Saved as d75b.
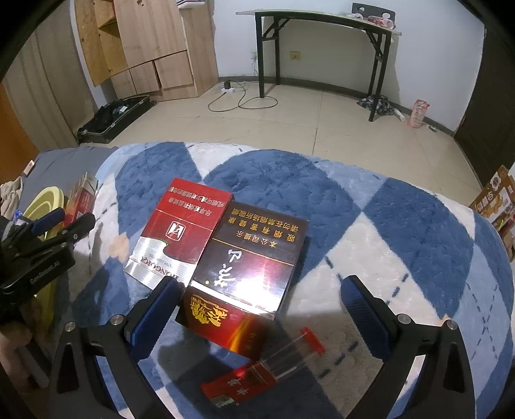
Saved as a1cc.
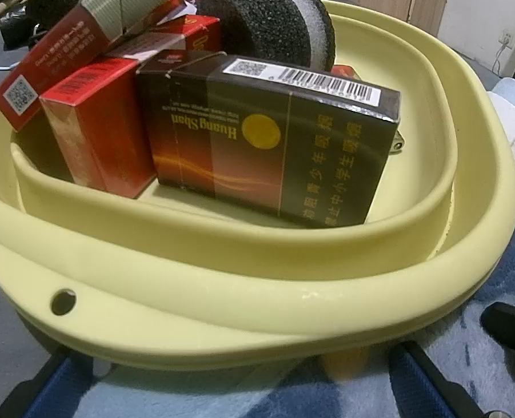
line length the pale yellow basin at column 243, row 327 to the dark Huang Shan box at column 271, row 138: 7 cm
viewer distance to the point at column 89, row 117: 11 cm
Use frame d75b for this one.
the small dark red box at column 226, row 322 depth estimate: 11 cm
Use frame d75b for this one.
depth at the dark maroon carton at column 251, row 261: 12 cm
